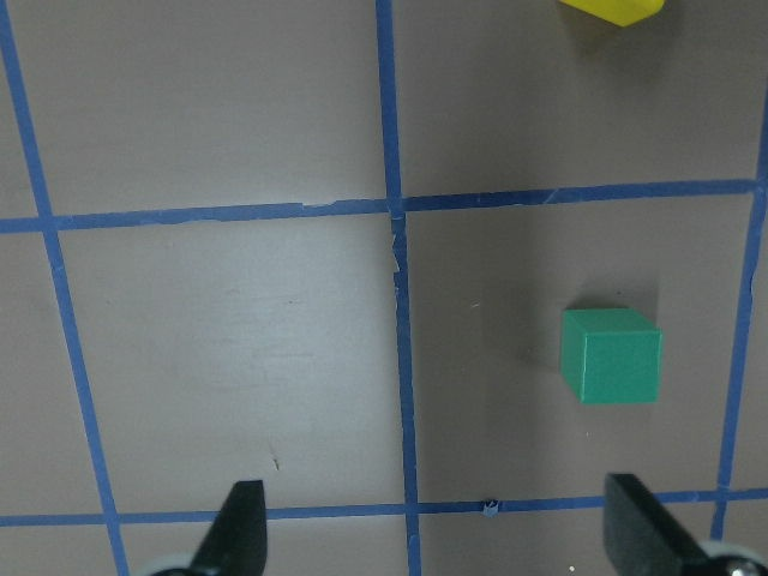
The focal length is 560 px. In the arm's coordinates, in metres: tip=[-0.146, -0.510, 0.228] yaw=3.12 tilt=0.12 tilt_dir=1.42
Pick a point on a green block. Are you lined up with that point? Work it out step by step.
Green block: at (609, 347)
Going straight down, the gripper lands at: (412, 295)
Error right in the picture: about 0.122 m
Error up in the picture: about -0.023 m
Picture right, in the arm's axes = (cos(yaw), sin(yaw)) = (cos(3.12), sin(3.12)) = (-1.000, 0.022)
Picture up, in the arm's axes = (-sin(yaw), cos(yaw)) = (-0.022, -1.000)
Move = error right * picture right + error up * picture up = 0.122 * (-1.000, 0.022) + (-0.023) * (-0.022, -1.000) = (-0.121, 0.026) m
Target = tip + move = (-0.146, -0.510) + (-0.121, 0.026) = (-0.267, -0.484) m
Distance to move = sqrt((-0.121)^2 + 0.026^2) = 0.124 m
Lined up (within 0.02 m)? 0.124 >= 0.02, so no
